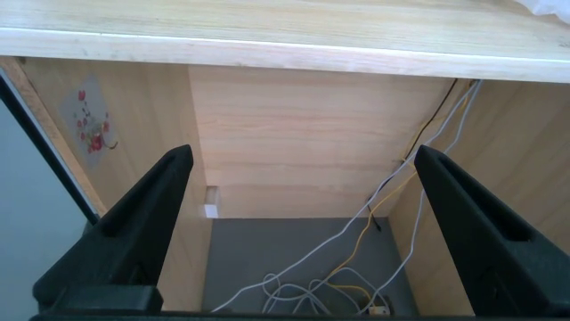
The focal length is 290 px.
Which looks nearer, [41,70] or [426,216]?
[41,70]

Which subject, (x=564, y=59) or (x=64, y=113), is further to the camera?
(x=64, y=113)

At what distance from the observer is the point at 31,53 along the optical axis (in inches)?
7.02

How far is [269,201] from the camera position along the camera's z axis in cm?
110.1

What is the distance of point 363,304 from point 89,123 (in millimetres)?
998

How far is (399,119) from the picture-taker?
0.86 meters

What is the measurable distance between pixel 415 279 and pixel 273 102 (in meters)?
0.80

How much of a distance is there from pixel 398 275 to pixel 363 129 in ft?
1.90

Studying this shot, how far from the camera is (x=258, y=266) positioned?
3.478ft

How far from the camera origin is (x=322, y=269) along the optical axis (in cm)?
107.1

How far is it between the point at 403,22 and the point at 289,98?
585mm

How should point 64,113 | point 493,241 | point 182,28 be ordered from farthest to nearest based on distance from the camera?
point 64,113, point 182,28, point 493,241

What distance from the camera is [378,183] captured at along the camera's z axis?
3.509 ft

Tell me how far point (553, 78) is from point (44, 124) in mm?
410

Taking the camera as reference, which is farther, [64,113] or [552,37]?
[64,113]

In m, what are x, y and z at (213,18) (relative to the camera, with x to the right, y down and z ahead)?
(-0.045, -0.101, 0.194)

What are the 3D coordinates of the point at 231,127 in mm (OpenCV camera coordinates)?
(-143, -119, 834)

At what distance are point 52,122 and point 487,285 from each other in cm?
31.8

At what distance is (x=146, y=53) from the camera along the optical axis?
0.18 metres

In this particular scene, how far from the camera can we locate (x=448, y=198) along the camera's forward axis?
0.11 metres

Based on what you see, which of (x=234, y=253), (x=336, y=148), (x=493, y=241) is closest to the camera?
(x=493, y=241)

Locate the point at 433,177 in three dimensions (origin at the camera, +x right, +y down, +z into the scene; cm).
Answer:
(6.3, 0.3, 12.2)

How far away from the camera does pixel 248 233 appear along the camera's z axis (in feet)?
3.71
